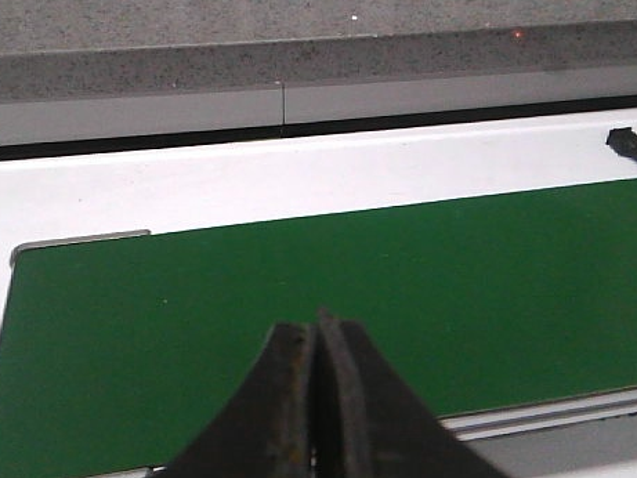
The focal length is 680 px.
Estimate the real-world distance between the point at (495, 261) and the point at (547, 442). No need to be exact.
10 centimeters
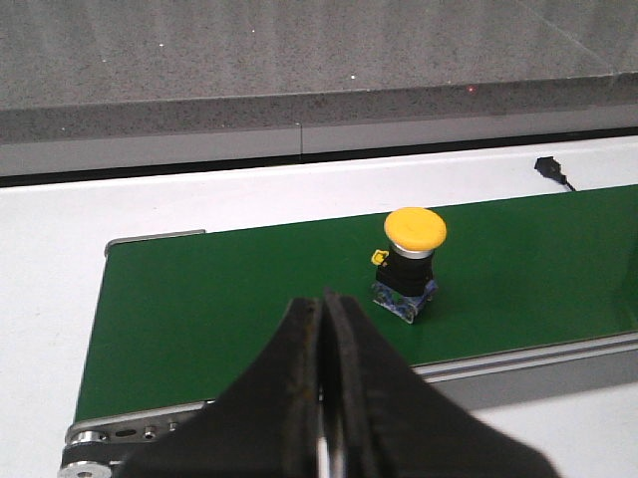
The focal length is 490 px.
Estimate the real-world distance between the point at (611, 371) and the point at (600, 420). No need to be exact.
5 centimeters
